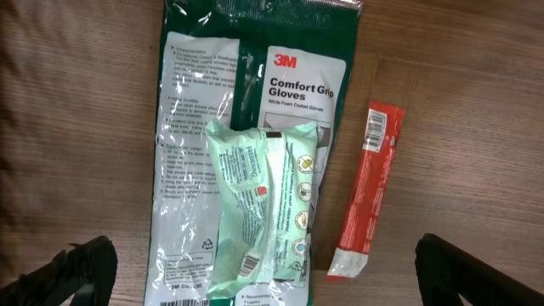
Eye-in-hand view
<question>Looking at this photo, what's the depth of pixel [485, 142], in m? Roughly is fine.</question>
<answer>0.24 m</answer>
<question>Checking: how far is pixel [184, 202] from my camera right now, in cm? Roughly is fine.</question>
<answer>20 cm</answer>
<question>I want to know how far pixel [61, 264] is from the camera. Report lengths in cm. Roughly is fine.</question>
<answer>6 cm</answer>
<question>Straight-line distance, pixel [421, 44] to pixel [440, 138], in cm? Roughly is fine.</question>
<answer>8 cm</answer>
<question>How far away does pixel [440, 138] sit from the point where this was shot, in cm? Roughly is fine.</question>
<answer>24 cm</answer>
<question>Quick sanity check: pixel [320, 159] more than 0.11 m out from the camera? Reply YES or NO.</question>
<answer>YES</answer>
